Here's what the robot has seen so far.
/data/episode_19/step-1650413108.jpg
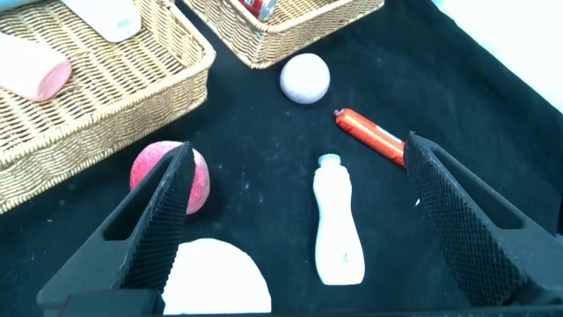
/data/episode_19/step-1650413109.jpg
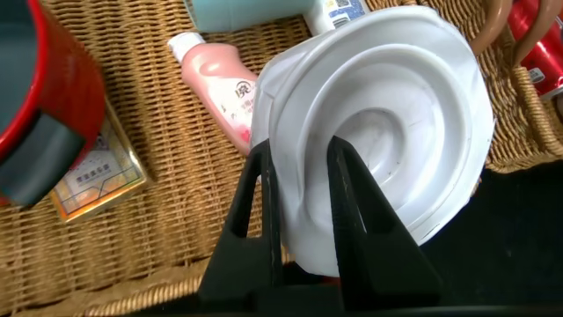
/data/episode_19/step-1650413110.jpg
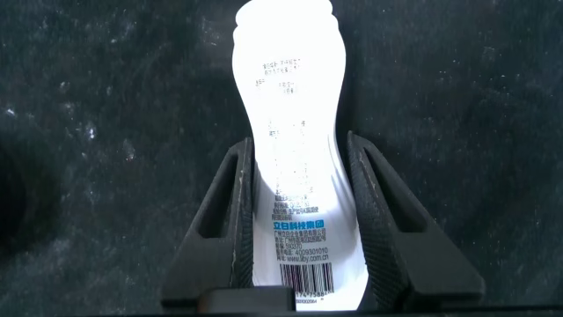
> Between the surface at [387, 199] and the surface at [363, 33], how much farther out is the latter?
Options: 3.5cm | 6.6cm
3.5cm
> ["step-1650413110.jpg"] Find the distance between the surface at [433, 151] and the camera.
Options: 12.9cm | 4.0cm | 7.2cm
12.9cm
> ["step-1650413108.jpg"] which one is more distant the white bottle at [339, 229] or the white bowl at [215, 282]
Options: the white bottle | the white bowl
the white bottle
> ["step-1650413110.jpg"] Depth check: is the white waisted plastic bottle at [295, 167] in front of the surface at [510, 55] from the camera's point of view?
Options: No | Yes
Yes
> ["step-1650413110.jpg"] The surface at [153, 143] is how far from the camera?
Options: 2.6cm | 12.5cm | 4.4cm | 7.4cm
12.5cm
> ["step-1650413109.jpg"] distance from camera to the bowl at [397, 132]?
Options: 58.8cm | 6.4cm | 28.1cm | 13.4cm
13.4cm
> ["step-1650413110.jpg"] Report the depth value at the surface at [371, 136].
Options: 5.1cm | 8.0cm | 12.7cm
12.7cm
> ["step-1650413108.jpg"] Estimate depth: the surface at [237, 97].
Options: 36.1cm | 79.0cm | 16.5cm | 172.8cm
36.1cm
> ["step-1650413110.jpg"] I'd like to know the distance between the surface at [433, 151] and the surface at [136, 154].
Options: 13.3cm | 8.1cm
13.3cm
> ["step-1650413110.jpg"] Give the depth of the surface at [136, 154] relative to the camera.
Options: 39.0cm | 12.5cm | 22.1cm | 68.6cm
12.5cm
